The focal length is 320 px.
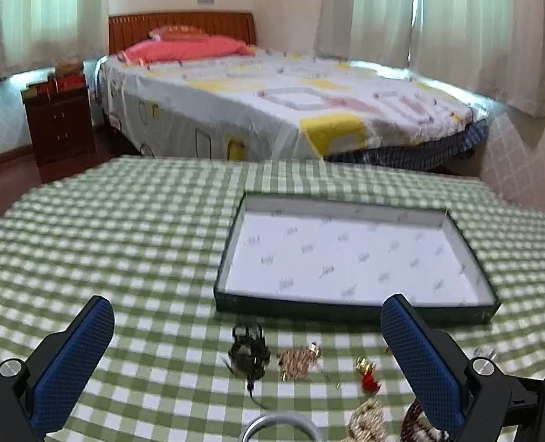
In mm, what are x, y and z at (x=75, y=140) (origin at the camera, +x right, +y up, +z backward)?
(-1325, 536, -1851)

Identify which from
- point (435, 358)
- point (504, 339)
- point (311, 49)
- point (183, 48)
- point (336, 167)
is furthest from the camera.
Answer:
point (311, 49)

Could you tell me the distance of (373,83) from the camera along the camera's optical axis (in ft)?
4.613

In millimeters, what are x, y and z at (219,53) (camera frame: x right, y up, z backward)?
(-357, 1182, -2056)

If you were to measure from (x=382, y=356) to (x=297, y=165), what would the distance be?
47.2cm

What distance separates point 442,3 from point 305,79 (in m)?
1.063

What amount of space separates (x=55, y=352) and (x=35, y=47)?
2509 millimetres

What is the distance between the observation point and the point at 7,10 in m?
1.231

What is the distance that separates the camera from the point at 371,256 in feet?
1.394

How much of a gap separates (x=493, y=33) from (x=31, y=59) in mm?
2885

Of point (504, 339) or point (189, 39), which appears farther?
point (189, 39)

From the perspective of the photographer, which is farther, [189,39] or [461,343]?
[189,39]

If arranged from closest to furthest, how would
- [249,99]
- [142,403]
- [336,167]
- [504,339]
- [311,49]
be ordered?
[142,403] < [504,339] < [336,167] < [249,99] < [311,49]

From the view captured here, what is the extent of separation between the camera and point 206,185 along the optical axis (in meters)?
0.568

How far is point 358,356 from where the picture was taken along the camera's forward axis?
0.294 meters

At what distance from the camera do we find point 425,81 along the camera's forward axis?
1.667m

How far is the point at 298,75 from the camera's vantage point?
53.29 inches

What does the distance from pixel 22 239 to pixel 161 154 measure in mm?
963

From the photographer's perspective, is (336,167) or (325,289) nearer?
(325,289)

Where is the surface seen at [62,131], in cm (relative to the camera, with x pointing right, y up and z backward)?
(-138.1, 58.6, -175.6)

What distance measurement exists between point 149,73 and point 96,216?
124.6cm

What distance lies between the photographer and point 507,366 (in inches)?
10.49

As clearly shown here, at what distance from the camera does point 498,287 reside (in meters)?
0.376
